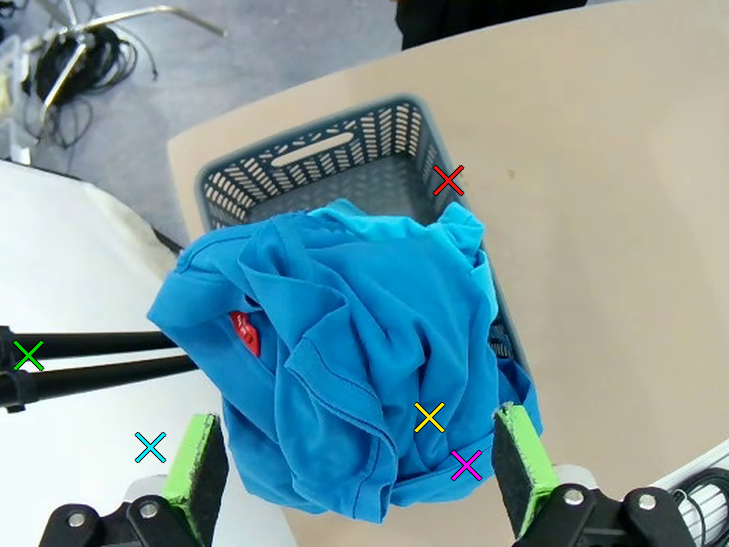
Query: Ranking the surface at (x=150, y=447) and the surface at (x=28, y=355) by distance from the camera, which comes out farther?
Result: surface at (x=150, y=447)
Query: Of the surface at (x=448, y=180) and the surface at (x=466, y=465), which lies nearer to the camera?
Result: surface at (x=466, y=465)
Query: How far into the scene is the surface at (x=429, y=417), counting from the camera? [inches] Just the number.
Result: 12.8
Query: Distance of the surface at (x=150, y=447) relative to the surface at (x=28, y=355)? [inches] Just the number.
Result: 18.1
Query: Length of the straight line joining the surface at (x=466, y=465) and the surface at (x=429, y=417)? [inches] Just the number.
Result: 1.9
